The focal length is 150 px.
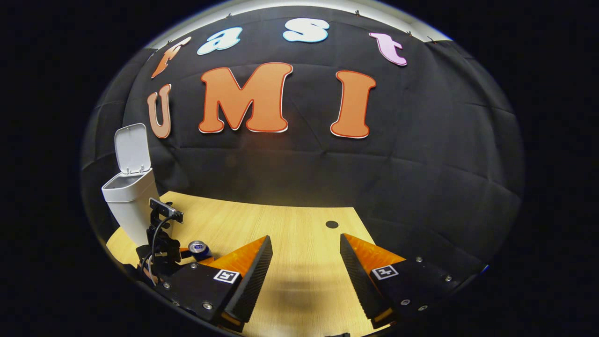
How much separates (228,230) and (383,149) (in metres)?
0.772

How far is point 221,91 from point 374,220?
3.554 ft

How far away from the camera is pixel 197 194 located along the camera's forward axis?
2.200 ft

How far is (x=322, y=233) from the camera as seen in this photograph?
1.752 ft

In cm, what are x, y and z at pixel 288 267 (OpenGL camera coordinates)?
(-3.3, -32.3, -36.1)

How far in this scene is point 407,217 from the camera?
0.741 m

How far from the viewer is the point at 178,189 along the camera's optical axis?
0.659 meters

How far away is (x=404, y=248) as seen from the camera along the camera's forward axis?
752mm

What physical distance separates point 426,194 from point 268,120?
931mm

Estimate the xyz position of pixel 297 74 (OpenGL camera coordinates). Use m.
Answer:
(-0.009, 0.424, -0.457)

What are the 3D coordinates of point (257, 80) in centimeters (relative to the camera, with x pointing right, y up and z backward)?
(-16.4, 39.7, -45.2)

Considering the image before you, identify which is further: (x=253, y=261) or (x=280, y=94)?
(x=280, y=94)

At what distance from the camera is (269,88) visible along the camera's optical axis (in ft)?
1.547

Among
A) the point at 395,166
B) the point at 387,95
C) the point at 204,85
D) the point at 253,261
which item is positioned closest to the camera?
the point at 253,261

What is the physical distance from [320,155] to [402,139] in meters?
0.421

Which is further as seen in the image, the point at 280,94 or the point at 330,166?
the point at 330,166

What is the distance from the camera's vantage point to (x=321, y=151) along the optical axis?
59.6 cm

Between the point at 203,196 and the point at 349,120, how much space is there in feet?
2.714

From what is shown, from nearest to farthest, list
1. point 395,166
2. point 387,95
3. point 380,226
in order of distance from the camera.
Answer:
point 387,95, point 395,166, point 380,226

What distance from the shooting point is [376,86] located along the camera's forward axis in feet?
1.574

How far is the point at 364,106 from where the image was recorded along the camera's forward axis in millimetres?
517

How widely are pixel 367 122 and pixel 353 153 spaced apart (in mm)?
166
